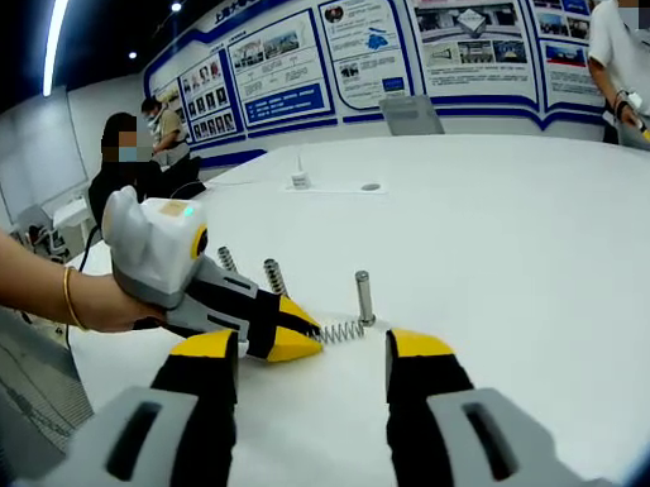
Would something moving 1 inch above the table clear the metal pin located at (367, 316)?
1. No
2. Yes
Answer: 1
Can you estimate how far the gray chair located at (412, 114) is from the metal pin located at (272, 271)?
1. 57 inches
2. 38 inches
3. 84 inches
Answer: 1
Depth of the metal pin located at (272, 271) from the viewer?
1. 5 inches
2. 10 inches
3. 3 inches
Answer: 2
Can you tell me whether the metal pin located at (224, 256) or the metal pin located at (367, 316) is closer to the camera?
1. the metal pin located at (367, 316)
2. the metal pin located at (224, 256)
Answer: 1
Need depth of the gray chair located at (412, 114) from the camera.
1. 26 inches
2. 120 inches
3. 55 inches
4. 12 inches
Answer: 3
